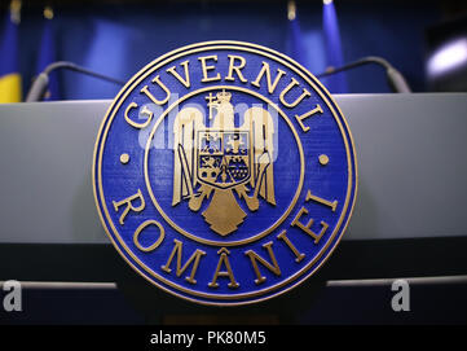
Q: What's the camera's distance to the microphone near (44,79) in centimeters? Leave out the unit.
A: 73.5
Q: Ignore everything else; how wide is the circular emblem near (225,174) in centimeters? Leave out the unit.
A: 38.1
Q: Next: overall length of the gold eagle emblem near (223,161). (in centimeters) Leave out the unit.
A: 20.9
Q: how wide the gold eagle emblem near (223,161) is in centimeters? Leave out the unit.
A: 14.8
